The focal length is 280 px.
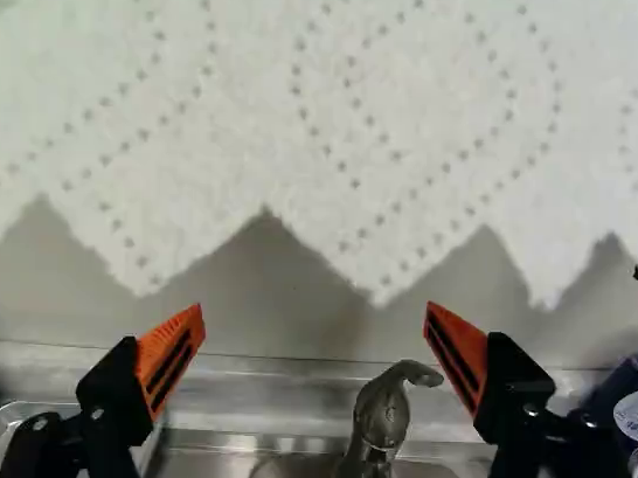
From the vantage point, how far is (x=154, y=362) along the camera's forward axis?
0.401 feet

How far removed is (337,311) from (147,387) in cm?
23.4

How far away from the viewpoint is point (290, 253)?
0.933 feet

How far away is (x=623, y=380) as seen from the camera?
1.096ft

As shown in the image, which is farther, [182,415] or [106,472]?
[182,415]

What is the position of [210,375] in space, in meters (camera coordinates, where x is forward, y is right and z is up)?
(0.356, -0.141, -0.179)

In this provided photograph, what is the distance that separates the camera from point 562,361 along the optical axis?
15.20 inches

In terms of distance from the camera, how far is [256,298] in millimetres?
319

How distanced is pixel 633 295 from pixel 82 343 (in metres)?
0.690

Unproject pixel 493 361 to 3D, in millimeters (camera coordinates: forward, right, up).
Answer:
(115, 72, -51)

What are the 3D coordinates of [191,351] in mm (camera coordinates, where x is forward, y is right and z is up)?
(163, -77, -68)

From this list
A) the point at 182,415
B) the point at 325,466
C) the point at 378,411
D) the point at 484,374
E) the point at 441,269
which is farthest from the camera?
the point at 182,415

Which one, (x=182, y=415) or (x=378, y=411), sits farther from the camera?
(x=182, y=415)

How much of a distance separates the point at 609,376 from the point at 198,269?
1.758 ft

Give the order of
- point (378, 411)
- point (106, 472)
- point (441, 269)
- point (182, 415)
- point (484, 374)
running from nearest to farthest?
point (106, 472) → point (484, 374) → point (378, 411) → point (441, 269) → point (182, 415)

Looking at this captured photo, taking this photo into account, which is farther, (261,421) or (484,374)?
(261,421)

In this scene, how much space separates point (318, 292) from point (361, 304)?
54 mm

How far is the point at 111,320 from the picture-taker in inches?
13.28

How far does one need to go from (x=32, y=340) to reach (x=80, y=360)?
79 millimetres

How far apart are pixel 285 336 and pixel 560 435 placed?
28.9cm

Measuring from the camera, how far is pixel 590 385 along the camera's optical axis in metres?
0.379

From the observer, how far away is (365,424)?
0.790 feet

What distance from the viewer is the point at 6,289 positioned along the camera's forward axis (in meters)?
0.310
